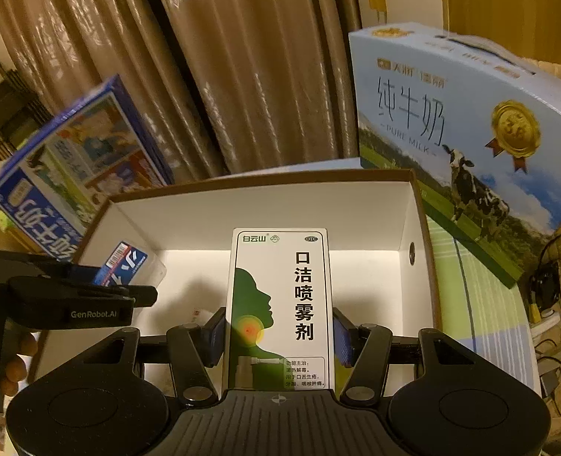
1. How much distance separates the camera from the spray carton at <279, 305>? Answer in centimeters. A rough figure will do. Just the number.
12
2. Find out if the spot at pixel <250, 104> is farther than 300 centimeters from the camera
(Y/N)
N
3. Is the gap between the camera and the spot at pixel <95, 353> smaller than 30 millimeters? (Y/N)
N
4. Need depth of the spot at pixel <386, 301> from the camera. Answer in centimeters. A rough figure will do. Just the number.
26
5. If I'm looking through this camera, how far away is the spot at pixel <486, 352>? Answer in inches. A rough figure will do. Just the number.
8
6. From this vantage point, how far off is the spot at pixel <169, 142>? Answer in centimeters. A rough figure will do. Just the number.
136
